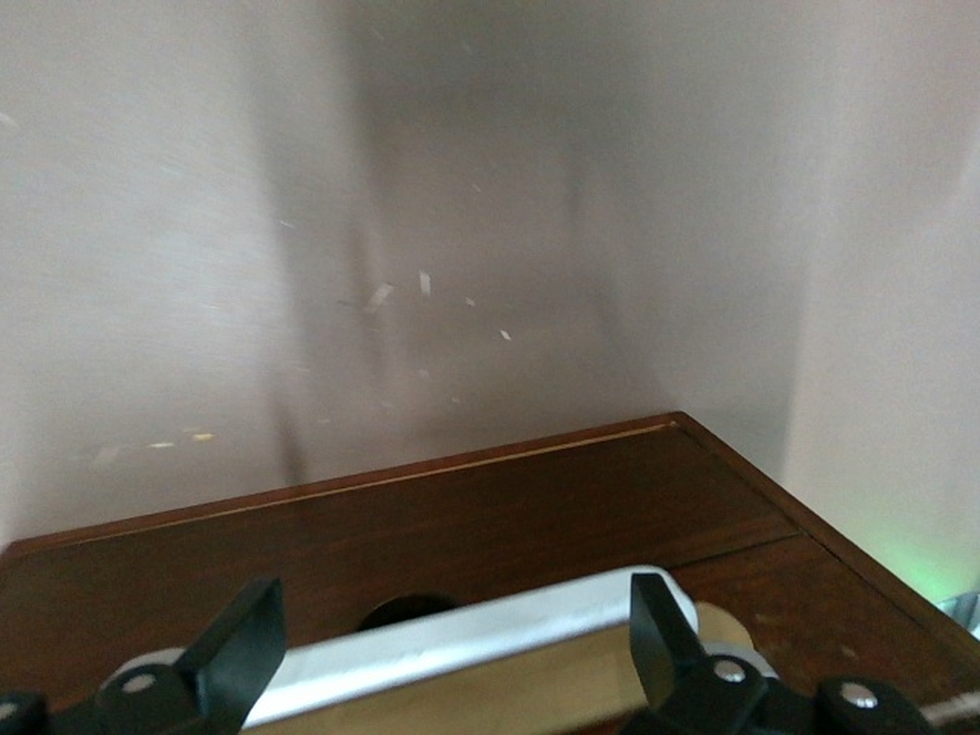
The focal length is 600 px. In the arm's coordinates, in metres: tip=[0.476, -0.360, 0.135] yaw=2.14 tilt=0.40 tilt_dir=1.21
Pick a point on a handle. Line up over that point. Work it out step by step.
Handle: pixel (460, 651)
Where the gripper would land: (402, 394)
Offset right in the picture ≈ 0.001 m
Offset up in the picture ≈ -0.029 m
Picture right, in the arm's axes = (cos(yaw), sin(yaw)) = (cos(2.14), sin(2.14)) = (-0.539, 0.842)
Picture up, in the arm's axes = (-sin(yaw), cos(yaw)) = (-0.842, -0.539)
Move = offset right × picture right + offset up × picture up = 0.001 × (-0.539, 0.842) + (-0.029) × (-0.842, -0.539) = (0.024, 0.016) m
New position = tip + move = (0.476, -0.360) + (0.024, 0.016) = (0.500, -0.344) m
Distance to move = √(0.024² + 0.016²) = 0.029 m
Already lined up (within 0.02 m)? 0.029 ≥ 0.02, so no
